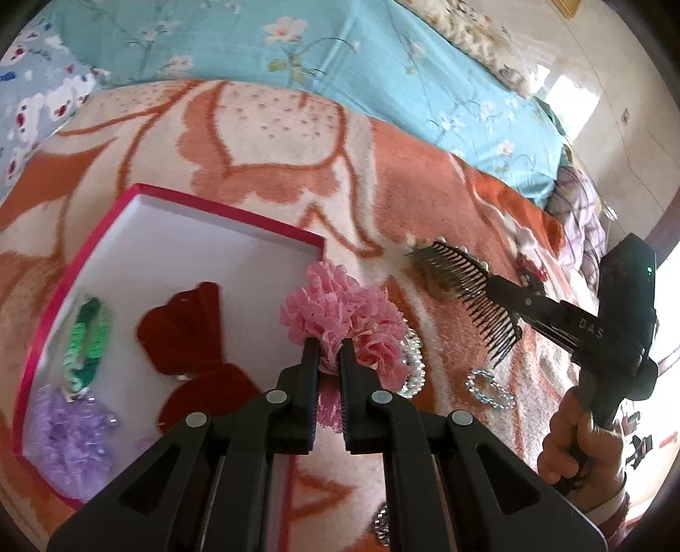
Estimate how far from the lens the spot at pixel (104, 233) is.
17.3 centimeters
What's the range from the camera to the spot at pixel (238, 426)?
6.3 centimeters
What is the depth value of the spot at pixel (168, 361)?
15.2 centimeters
